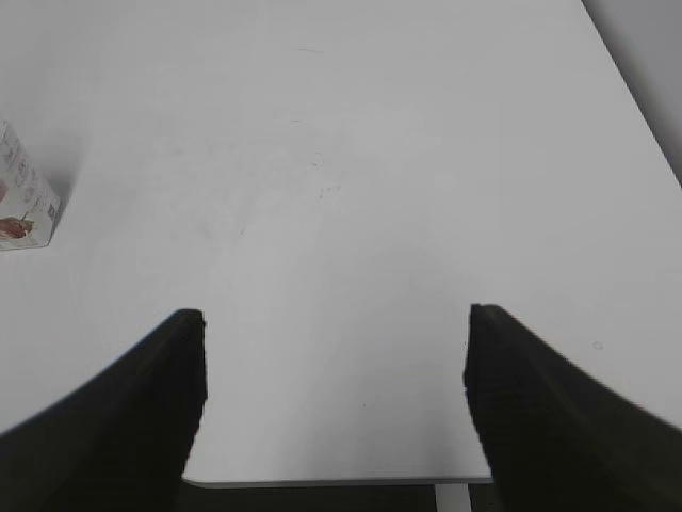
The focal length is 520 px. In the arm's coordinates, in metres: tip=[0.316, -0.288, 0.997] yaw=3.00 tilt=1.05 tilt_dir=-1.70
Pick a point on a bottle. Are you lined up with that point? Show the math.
Bottle: at (22, 203)
Going straight down, the gripper lands at: (338, 507)
Gap right in the picture ≈ -0.226 m
Gap up in the picture ≈ 0.196 m
Picture right, in the arm's axes = (cos(yaw), sin(yaw)) = (cos(3.00), sin(3.00)) = (-0.990, 0.141)
Picture up, in the arm's axes = (-sin(yaw), cos(yaw)) = (-0.141, -0.990)
Move = gap right × picture right + gap up × picture up = -0.226 × (-0.990, 0.141) + 0.196 × (-0.141, -0.990) = (0.196, -0.226) m
Target = tip + move = (0.316, -0.288) + (0.196, -0.226) = (0.512, -0.514) m
Distance to move = √(0.196² + (-0.226)²) = 0.299 m
Lined up (within 0.02 m)? 0.299 ≥ 0.02, so no
